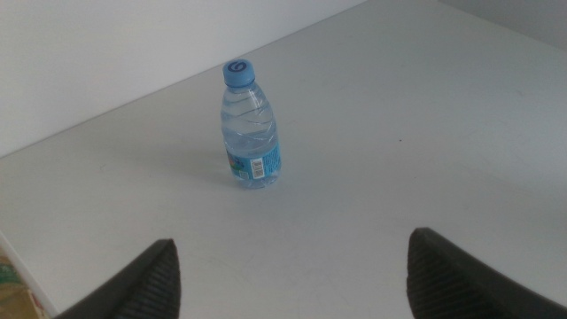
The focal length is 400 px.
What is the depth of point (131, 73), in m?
0.64
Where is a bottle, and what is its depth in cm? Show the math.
Pixel: (246, 114)
Endpoints: (221, 128), (274, 119)
Apparent size = √((274 − 221)² + (128 − 119)²) = 54 px
True size ≈ 6.1 cm
Distance = focal length × true size ÷ apparent size = 400 × 6.1 ÷ 54 = 45.2 cm
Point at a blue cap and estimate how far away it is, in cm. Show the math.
Pixel: (239, 75)
Endpoints: (223, 73), (253, 73)
Apparent size = 253 − 223 = 30 px
True size ≈ 3.1 cm
Distance = focal length × true size ÷ apparent size = 400 × 3.1 ÷ 30 = 41.3 cm
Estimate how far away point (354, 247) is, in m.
0.44
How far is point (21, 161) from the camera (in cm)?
59.2
